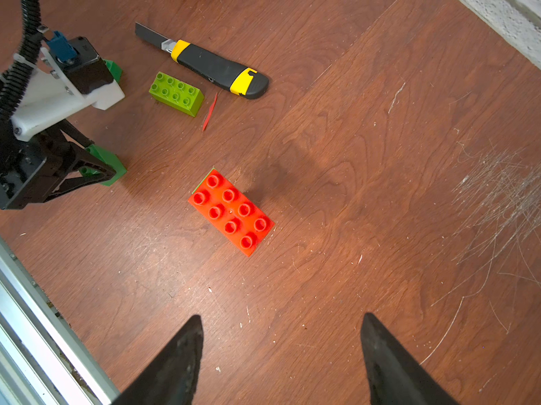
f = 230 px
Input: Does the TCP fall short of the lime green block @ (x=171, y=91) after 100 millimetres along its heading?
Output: Yes.
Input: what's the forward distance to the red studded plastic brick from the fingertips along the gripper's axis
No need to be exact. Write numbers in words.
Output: Ninety-two millimetres.
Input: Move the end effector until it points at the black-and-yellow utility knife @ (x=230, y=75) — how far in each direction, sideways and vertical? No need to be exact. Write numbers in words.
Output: Left seventy-five millimetres; up ninety millimetres.
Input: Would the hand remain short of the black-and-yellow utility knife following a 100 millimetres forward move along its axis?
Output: Yes.
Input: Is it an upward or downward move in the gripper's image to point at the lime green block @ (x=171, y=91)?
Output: Up.
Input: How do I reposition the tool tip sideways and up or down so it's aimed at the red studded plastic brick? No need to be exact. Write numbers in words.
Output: Left fifty-one millimetres; up eight millimetres.
